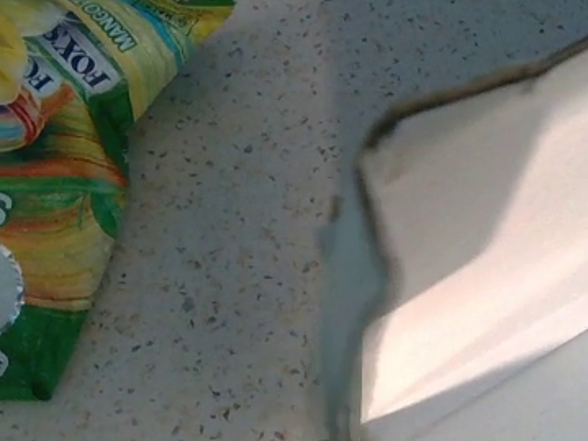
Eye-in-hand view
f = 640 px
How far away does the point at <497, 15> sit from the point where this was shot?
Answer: 265 millimetres
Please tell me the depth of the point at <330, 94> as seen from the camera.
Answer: 252 millimetres
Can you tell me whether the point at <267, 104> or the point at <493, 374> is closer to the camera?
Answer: the point at <493, 374>
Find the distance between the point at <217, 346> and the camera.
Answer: 217 millimetres
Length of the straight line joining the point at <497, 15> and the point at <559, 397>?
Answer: 157 millimetres
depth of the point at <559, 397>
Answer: 208 millimetres
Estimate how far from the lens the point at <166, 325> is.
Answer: 220 millimetres
